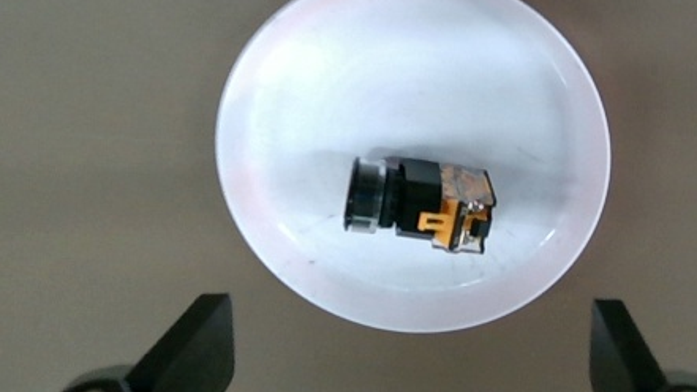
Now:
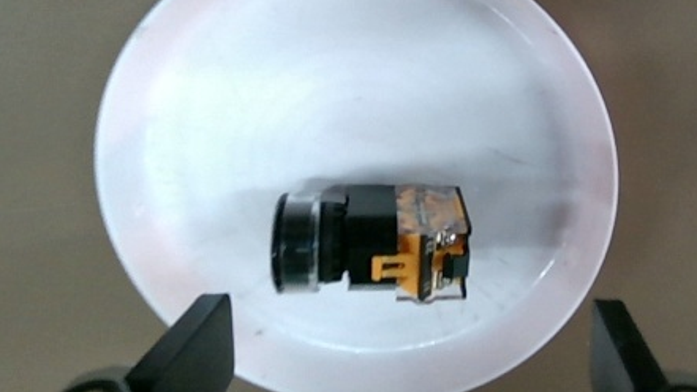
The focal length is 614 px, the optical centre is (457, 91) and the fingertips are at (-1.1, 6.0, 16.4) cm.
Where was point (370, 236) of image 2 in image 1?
[421, 197]
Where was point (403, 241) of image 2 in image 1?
[445, 204]
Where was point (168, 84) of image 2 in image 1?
[278, 62]
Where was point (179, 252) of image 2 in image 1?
[264, 190]
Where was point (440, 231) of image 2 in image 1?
[472, 200]
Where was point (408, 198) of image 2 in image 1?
[449, 173]
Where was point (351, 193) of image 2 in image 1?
[405, 164]
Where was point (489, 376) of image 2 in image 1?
[489, 318]
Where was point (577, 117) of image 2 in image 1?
[583, 128]
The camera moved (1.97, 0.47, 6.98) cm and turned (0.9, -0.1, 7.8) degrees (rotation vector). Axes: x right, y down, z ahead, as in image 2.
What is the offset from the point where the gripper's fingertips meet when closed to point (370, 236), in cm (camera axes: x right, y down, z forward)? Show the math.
Match in image 1: (421, 197)
Lens distortion: small
With the camera's turn undone = (421, 197) rotated by (-0.9, 0.1, -7.8) degrees = (437, 211)
Parallax in x = 437 - 370 = 67 px
Pixels from centre = 437 - 457 = -20 px
Depth = (focal length * move right - pixels from centre * move ahead) / parallax = (614 * 1.97 - (-20) * 6.98) / 67 = (1209.58 - (-139.6)) / 67 = 1349.18 / 67 = 20.1 cm
Right of the camera = (x - centre x) * depth / focal length = (370 - 457) * 20.1 / 614 = -2.8 cm
Down from the camera = (y - centre y) * depth / focal length = (236 - 91) * 20.1 / 614 = 4.7 cm
From the fingertips = (right, down, depth) - fingertips = (-2.8, 4.7, 20.1) - (-1.1, 6.0, 16.4) = (-1.7, -1.3, 3.7) cm
If I closed now, would that point be between the fingertips? no
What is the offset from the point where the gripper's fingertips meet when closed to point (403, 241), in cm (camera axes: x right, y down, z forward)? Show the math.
Match in image 1: (445, 204)
Lens distortion: small
With the camera's turn undone = (445, 204) rotated by (-0.9, 0.1, -7.8) degrees = (462, 214)
Parallax in x = 462 - 403 = 59 px
Pixels from centre = 462 - 457 = 5 px
Depth = (focal length * move right - pixels from centre * move ahead) / parallax = (614 * 1.97 - 5 * 6.98) / 59 = (1209.58 - 34.9) / 59 = 1174.68 / 59 = 19.9 cm
Right of the camera = (x - centre x) * depth / focal length = (403 - 457) * 19.9 / 614 = -1.8 cm
Down from the camera = (y - centre y) * depth / focal length = (241 - 91) * 19.9 / 614 = 4.9 cm
From the fingertips = (right, down, depth) - fingertips = (-1.8, 4.9, 19.9) - (-1.1, 6.0, 16.4) = (-0.7, -1.1, 3.5) cm
If I closed now, would that point be between the fingertips? no
